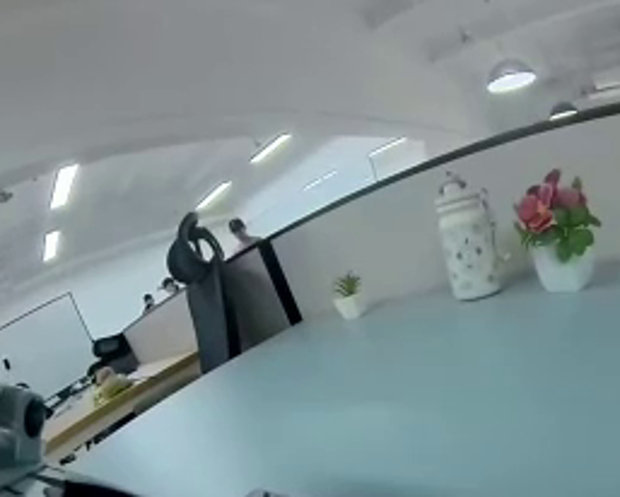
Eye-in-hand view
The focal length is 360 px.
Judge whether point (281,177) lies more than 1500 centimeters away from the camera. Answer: no
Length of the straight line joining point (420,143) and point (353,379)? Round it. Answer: 507 centimeters
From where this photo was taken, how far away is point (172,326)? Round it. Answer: 165 centimeters
